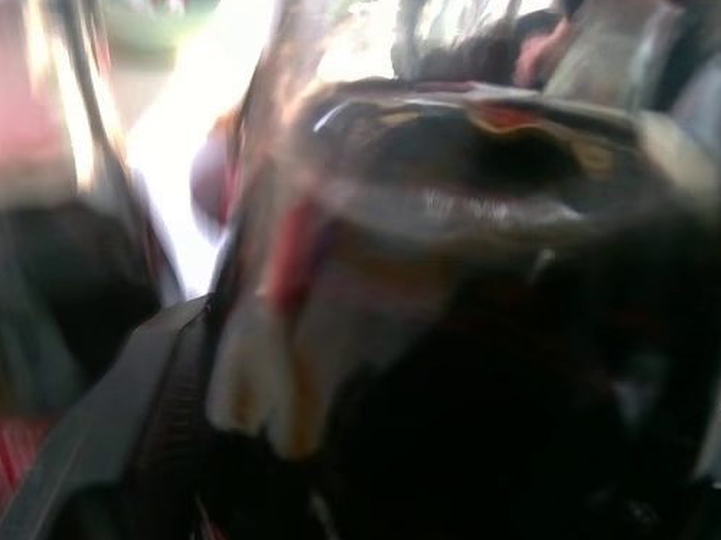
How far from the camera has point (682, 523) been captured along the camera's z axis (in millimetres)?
64

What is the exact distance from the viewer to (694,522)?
0.209 feet

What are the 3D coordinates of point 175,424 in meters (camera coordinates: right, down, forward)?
(-0.021, 0.017, 0.062)

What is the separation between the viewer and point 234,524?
2.52 inches

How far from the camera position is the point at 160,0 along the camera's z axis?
0.45 meters

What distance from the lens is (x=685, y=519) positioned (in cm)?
6.4

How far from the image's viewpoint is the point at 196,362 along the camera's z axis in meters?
0.07

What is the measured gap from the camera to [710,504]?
0.06 meters

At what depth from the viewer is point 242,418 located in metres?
0.06

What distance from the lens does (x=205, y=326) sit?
2.77 inches
